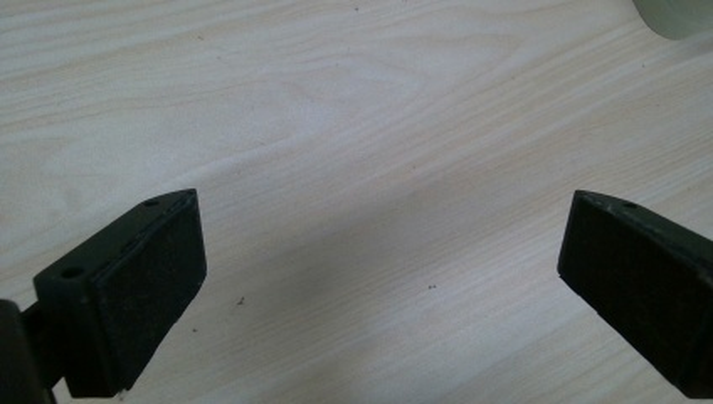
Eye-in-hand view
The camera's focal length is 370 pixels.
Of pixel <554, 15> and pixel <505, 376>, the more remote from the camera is pixel <554, 15>.
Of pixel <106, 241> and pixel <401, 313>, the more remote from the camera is pixel <401, 313>.
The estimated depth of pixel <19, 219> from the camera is 14 cm.
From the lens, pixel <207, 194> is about 15 cm away.
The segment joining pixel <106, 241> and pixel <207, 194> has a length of 8 cm.
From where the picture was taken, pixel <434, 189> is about 17 cm away.
